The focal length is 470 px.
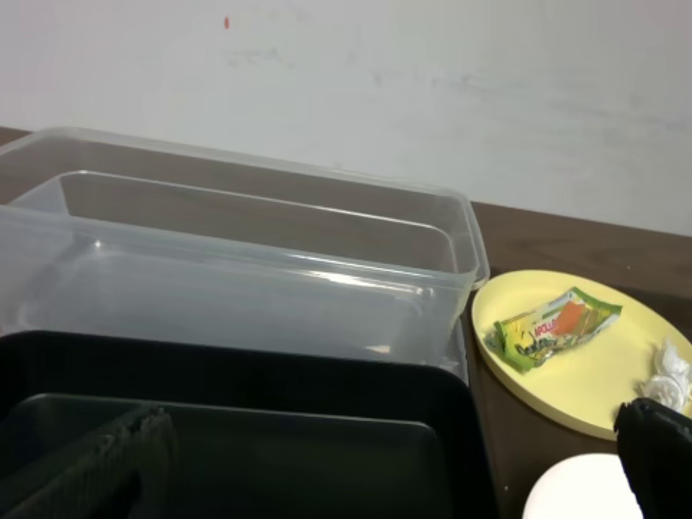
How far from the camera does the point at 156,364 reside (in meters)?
0.287

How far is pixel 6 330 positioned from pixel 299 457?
216 mm

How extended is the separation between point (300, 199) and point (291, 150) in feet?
0.789

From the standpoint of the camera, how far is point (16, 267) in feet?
0.968

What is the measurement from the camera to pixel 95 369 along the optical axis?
0.947ft

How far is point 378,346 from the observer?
31.2 cm

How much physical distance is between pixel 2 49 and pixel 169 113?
0.191 metres

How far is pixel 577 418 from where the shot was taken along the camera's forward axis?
0.968 ft

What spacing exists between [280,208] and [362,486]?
21.8 cm

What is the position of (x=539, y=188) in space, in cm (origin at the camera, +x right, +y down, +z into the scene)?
(25.4, -9.4, 59.0)

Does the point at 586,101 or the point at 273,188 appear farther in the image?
the point at 586,101

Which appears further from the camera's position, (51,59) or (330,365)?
(51,59)

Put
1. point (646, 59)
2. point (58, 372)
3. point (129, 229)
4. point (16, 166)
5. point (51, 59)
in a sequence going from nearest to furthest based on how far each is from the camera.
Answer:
point (129, 229), point (58, 372), point (16, 166), point (646, 59), point (51, 59)

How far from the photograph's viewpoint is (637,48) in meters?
0.495

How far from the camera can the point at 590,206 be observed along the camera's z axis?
59.6cm

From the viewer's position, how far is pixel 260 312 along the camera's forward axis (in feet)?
0.976

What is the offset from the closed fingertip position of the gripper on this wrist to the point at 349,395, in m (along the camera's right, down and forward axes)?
(-0.006, 0.051, 0.198)

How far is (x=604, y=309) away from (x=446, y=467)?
0.207 m

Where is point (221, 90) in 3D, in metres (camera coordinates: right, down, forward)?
(-0.146, -0.201, 0.570)

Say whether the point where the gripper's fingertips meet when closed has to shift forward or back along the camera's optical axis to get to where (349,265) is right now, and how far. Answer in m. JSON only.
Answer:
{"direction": "forward", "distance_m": 0.168}

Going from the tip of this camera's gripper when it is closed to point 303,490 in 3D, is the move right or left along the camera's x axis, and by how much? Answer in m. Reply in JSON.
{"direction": "left", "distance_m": 0.031}

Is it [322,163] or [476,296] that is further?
[322,163]

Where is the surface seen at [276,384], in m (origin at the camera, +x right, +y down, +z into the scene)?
(-0.042, 0.076, 0.291)

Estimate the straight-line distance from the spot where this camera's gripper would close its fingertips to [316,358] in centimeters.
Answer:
19.2

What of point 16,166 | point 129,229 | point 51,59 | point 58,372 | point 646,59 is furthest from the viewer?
point 51,59

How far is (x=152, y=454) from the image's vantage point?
0.095 metres

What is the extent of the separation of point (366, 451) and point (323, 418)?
0.035 meters
